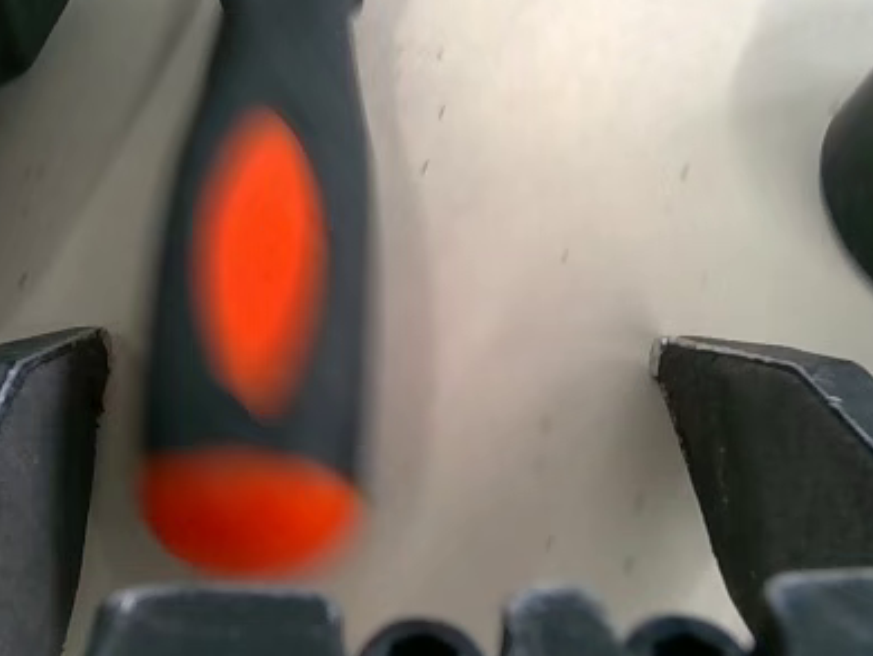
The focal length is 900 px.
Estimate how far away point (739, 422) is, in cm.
8.6
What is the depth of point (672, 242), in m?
0.117
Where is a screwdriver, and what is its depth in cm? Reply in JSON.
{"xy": [258, 321], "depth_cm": 9.5}
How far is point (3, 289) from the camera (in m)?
0.110
